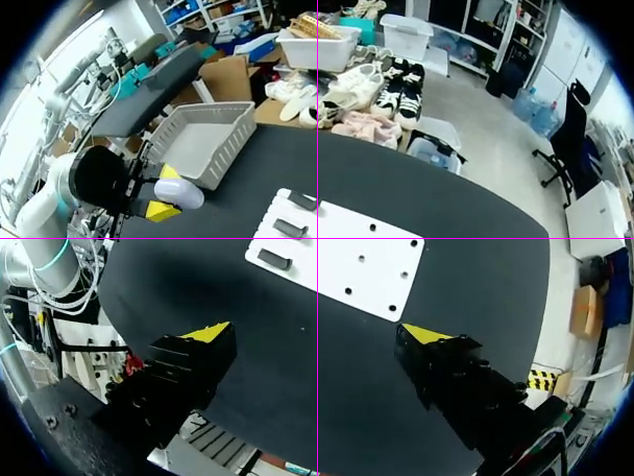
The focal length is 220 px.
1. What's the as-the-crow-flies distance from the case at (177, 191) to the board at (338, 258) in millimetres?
275
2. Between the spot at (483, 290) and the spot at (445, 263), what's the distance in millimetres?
105
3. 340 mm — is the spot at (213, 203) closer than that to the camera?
no
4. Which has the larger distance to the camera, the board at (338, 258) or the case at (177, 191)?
board
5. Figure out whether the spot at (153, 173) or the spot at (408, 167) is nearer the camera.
spot at (153, 173)
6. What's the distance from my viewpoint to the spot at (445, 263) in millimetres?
358
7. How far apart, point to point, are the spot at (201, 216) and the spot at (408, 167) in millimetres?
472
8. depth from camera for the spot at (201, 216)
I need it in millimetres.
453
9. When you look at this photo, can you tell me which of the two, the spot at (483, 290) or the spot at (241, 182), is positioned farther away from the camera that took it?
spot at (241, 182)
